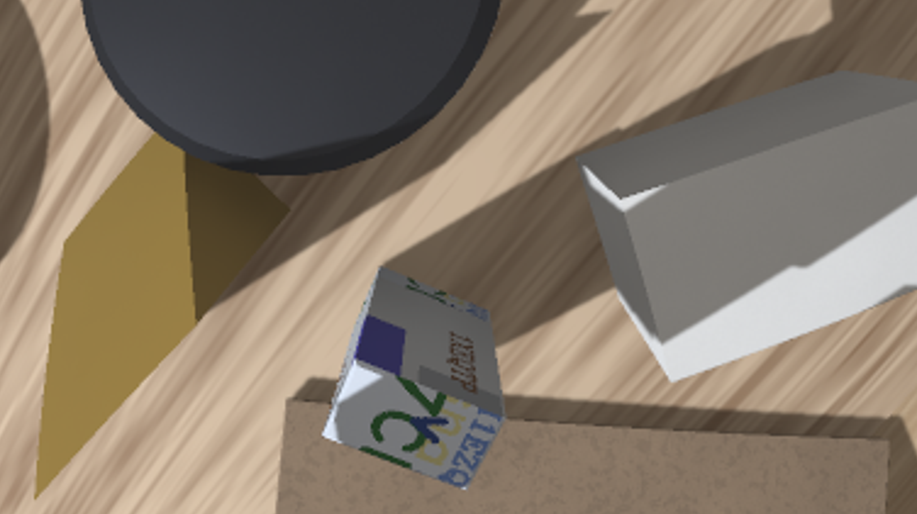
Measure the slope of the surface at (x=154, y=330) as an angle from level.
64 degrees
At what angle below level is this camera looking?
74 degrees
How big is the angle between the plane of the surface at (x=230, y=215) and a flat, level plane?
90 degrees
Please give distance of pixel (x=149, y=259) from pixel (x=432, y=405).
5.9 cm
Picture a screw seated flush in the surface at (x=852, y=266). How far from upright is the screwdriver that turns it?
0 degrees
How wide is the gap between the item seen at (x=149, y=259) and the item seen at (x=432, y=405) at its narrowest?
2.5 cm
